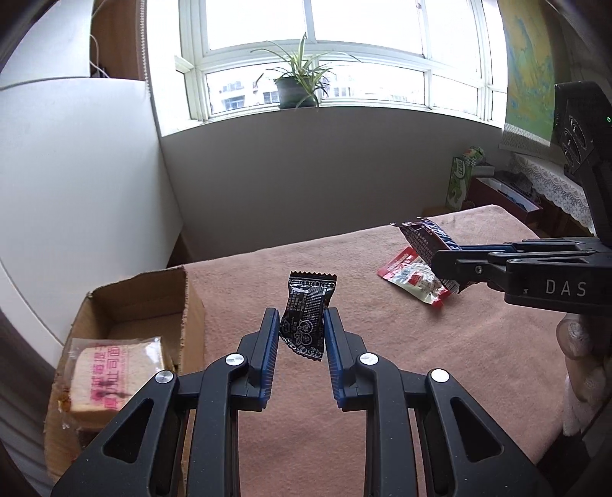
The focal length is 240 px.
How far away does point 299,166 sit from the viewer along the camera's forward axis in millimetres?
731

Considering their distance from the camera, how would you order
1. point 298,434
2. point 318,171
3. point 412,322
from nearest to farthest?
point 298,434 → point 412,322 → point 318,171

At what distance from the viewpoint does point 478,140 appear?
77.3 centimetres

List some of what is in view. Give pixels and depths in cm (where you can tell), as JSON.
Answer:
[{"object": "cardboard box", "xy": [152, 302], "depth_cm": 24.7}, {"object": "wrapped cake", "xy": [114, 371], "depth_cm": 13.0}, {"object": "desk", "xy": [439, 364]}, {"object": "small black sweet wrapper", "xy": [306, 317], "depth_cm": 12.2}]

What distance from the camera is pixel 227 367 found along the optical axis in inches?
2.89

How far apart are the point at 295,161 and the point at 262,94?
2.727 ft

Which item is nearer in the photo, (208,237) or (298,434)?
(298,434)

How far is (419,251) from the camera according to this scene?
0.154 m

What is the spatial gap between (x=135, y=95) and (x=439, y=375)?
752mm

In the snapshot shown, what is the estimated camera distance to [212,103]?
1141mm

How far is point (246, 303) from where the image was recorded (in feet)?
0.900

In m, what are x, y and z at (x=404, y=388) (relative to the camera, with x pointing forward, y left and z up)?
(0.065, -0.035, -0.046)

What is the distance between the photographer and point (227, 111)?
1.192 m

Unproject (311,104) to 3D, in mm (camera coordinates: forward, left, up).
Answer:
(694, -33, 517)

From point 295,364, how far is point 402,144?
832mm

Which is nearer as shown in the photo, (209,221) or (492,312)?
(492,312)

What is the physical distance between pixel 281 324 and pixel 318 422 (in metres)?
0.110

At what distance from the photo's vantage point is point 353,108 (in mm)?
647
